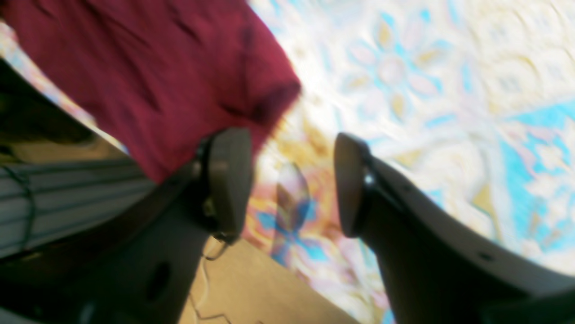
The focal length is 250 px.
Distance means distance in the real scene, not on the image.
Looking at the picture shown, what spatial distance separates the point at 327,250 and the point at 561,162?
14.6 cm

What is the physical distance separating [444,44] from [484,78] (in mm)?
30

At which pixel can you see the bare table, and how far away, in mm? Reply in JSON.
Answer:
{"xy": [449, 90], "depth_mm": 146}

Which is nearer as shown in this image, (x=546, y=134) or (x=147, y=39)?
(x=546, y=134)

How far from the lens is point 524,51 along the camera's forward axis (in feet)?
0.446

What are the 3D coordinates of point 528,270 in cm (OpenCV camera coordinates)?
(4.8, 2.1, 4.8)

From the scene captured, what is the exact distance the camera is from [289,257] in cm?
17.7

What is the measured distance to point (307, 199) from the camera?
172mm

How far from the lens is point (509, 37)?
0.137 metres

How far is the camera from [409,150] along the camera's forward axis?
154 mm

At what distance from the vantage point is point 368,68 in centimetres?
15.5

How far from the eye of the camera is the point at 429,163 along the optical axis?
153 millimetres

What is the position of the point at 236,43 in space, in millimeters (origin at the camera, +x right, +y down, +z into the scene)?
(-35, -84, 173)

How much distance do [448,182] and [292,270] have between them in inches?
4.69

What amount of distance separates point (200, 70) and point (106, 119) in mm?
94

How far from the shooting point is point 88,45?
8.01 inches
